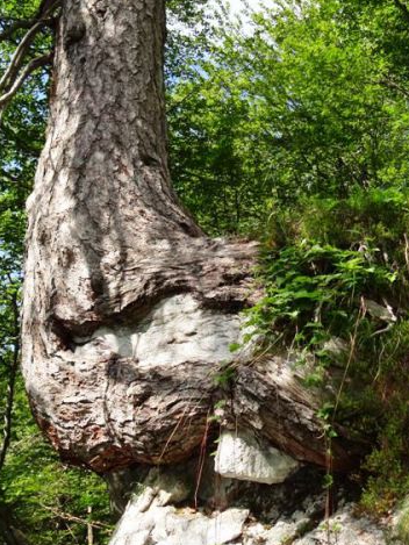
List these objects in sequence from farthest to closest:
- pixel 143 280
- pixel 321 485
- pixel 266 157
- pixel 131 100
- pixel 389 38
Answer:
pixel 266 157, pixel 389 38, pixel 131 100, pixel 143 280, pixel 321 485

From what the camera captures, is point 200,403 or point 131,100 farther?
point 131,100

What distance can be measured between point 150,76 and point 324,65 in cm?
700

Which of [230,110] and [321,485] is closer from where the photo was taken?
[321,485]

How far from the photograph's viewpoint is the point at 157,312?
2458 mm

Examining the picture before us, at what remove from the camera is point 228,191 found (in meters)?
8.59

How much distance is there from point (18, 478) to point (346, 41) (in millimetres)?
9226

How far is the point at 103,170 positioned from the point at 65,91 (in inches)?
29.4

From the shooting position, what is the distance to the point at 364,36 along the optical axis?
9396 mm

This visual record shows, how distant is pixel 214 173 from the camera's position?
8.23m

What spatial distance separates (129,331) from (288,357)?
2.57ft

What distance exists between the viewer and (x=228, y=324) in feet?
7.61

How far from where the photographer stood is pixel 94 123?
299cm

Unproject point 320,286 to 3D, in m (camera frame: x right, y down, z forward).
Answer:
(0.48, 0.06, 2.15)

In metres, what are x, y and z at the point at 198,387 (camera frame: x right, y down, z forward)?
(-0.03, 0.47, 2.14)

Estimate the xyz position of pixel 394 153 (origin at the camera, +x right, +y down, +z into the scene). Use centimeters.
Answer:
(366, -229, 996)

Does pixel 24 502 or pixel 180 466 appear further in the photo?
pixel 24 502

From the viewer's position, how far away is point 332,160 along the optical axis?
10.1 meters

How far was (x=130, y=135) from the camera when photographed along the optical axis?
9.82 feet

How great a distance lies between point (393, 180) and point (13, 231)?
22.0 feet

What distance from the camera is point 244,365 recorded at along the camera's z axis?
82.8 inches

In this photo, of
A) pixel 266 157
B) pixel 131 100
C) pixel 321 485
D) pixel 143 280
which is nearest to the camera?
pixel 321 485

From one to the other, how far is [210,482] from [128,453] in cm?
38
